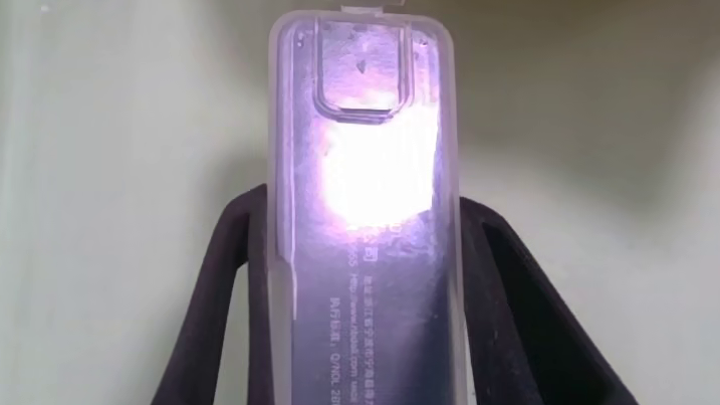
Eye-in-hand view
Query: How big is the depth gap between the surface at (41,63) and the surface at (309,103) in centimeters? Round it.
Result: 4 cm.
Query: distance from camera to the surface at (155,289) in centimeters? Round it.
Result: 16 cm.
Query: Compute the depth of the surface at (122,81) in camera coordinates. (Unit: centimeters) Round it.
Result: 17 cm.
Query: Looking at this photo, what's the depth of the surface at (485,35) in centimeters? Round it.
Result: 18 cm.
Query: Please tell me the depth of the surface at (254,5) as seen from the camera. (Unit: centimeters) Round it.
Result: 18 cm.
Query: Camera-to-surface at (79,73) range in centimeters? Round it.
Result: 17 cm.
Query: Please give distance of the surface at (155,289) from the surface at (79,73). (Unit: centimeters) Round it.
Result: 6 cm.
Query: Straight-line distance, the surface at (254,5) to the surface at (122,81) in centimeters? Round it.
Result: 4 cm.
